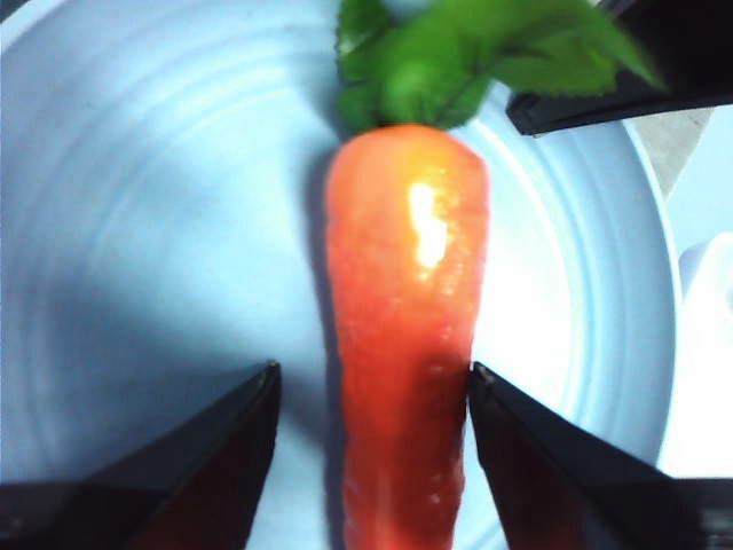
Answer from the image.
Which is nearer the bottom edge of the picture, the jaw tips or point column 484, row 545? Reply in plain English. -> Point column 484, row 545 is closer to the bottom edge than the jaw tips.
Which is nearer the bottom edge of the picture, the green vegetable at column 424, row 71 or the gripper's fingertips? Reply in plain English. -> The gripper's fingertips are nearer the bottom of the picture than the green vegetable at column 424, row 71.
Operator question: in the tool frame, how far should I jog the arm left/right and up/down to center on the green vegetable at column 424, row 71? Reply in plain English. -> It's 1.0 cm to the right and 7.3 cm up in the gripper's frame.
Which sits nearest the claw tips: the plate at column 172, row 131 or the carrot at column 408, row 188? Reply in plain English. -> It's the carrot that's closer.
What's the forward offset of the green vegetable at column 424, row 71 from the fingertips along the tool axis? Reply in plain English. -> 2.3 cm in the pointing direction.
